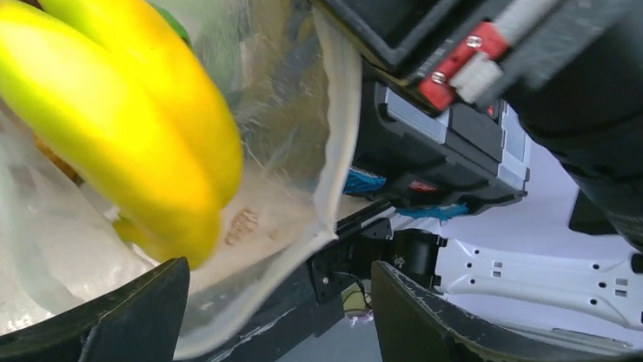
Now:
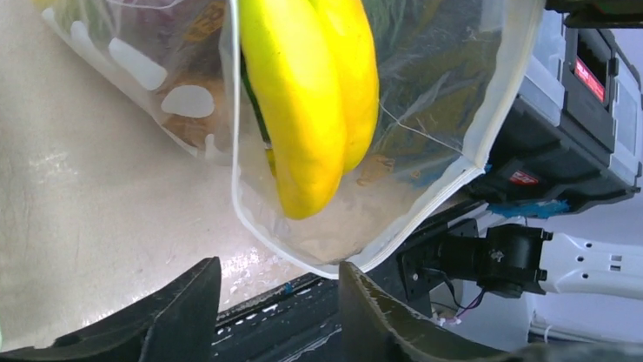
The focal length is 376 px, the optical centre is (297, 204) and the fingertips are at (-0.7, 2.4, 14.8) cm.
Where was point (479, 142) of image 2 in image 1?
[327, 201]
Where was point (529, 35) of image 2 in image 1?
[352, 98]
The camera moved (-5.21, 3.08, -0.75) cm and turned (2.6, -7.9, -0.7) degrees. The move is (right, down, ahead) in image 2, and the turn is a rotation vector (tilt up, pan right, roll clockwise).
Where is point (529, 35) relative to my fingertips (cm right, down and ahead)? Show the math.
Same point in image 1: (352, 98)
Lens distortion: small
With the camera's turn undone = (352, 98) rotated by (-2.6, 7.9, 0.7) degrees = (407, 114)
Parallax in x = 407 − 529 = -122 px
Pixels from centre = 407 − 297 = 110 px
Depth = (focal length × move right − pixels from centre × move ahead) / parallax = (376 × (-5.21) − 110 × (-0.75)) / (-122) = (-1958.96 − (-82.5)) / (-122) = -1876.46 / (-122) = 15.4 cm
Right of the camera = (x − centre x) × depth / focal length = (529 − 297) × 15.4 / 376 = 9.5 cm
Down from the camera = (y − centre y) × depth / focal length = (35 − 204) × 15.4 / 376 = -6.9 cm
From the fingertips = (right, down, depth) − fingertips = (9.5, -6.9, 15.4) − (-0.7, 2.4, 14.8) = (10.2, -9.3, 0.6) cm
Is that point where the fingertips would close? no
